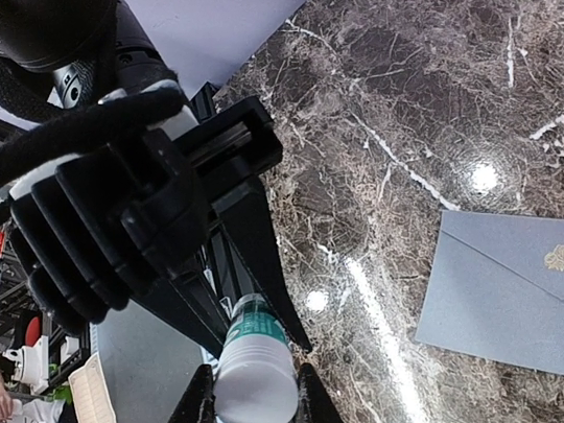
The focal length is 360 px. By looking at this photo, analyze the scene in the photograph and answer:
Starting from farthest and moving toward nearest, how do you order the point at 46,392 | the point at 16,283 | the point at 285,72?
the point at 16,283 → the point at 46,392 → the point at 285,72

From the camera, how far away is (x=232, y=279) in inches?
16.83

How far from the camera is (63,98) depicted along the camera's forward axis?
0.140 metres

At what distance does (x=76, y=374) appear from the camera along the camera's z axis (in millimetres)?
628

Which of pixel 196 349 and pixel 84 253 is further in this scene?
pixel 196 349

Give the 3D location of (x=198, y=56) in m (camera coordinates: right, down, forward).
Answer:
(-0.143, -0.272, 0.578)

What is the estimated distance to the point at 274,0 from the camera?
532 mm

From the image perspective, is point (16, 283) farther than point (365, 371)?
Yes

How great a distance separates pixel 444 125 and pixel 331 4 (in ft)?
0.943

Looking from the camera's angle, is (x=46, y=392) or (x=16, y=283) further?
(x=16, y=283)

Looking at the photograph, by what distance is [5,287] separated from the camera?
2602 mm

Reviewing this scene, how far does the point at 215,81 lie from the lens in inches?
24.64

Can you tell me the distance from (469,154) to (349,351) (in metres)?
0.202

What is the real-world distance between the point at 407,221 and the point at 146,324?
43.2 cm

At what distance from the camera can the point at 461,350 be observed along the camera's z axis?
237 millimetres

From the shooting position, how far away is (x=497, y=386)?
21.1 centimetres

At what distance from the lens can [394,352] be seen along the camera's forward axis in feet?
0.902

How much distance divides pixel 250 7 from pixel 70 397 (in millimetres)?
1004

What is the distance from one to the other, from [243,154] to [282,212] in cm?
27.2

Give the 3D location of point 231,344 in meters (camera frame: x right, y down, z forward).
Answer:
(-0.015, 0.041, 0.104)

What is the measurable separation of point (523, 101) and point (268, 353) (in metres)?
0.299

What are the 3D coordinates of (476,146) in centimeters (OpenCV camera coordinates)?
(17.0, -5.4, 27.7)

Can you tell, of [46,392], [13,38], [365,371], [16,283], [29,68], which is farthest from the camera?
[16,283]
